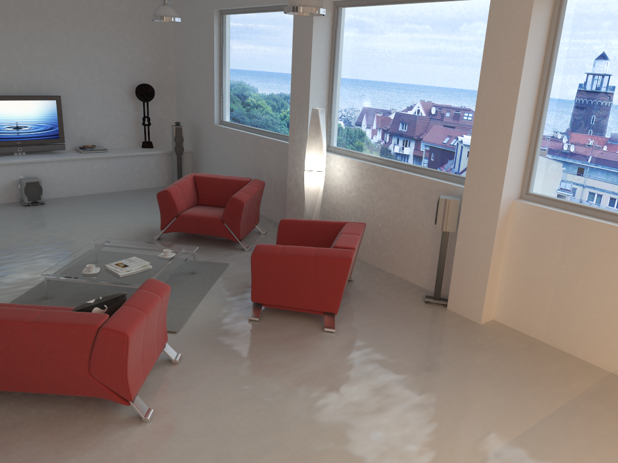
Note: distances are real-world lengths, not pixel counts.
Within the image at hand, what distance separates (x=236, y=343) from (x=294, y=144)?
3246mm

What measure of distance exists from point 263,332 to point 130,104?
6378 mm

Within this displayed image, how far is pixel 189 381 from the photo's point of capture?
3.96 metres

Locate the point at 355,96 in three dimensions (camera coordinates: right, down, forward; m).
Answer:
(0.56, -1.62, 6.42)

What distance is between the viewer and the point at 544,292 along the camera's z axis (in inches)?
187

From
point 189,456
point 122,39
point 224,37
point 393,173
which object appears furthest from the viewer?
point 122,39

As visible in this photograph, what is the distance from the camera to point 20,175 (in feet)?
26.9

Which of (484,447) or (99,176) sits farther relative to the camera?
(99,176)

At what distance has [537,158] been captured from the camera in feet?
15.5

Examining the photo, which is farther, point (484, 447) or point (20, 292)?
point (20, 292)

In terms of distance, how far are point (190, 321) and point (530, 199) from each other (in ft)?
10.7

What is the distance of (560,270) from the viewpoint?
459cm

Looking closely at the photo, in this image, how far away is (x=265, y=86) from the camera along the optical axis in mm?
7871

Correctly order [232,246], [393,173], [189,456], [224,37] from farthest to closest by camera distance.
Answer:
[224,37]
[232,246]
[393,173]
[189,456]

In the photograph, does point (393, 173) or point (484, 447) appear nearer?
point (484, 447)

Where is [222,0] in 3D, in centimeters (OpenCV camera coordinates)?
(-133, -355, 821)

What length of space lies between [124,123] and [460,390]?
774 centimetres

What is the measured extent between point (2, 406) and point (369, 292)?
346 cm

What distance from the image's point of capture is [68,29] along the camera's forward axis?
8.61 meters

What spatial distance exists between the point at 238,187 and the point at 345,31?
94.6 inches

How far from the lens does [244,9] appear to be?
7.95 metres

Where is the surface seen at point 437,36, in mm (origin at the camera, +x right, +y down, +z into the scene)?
(1288, -1960, 5373)

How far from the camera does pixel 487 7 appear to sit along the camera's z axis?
4898 millimetres
